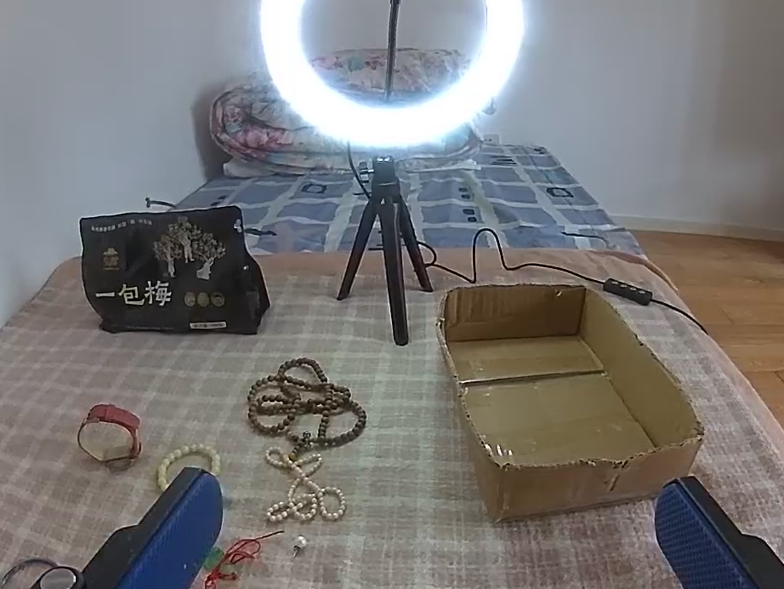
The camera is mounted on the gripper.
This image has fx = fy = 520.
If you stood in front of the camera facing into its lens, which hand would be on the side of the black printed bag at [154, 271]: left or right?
right
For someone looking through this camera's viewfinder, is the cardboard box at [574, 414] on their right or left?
right
